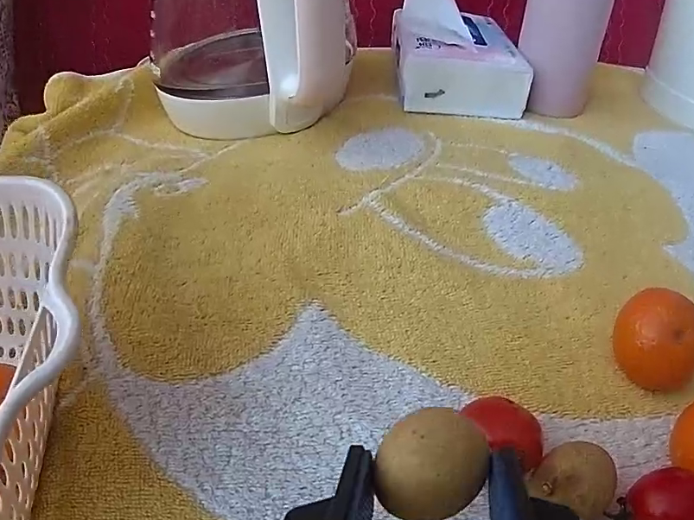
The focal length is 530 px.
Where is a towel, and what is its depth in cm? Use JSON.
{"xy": [277, 282], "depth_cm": 22.0}
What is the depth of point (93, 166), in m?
0.29
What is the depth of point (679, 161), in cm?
34.1
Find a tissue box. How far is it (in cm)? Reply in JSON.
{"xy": [457, 62], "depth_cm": 33.5}
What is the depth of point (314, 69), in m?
0.26
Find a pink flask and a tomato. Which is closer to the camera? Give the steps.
Pink flask: at (569, 15), depth ~ 32.6 cm
Tomato: at (509, 425), depth ~ 15.8 cm
Depths: 15.8 < 32.6
Answer: tomato
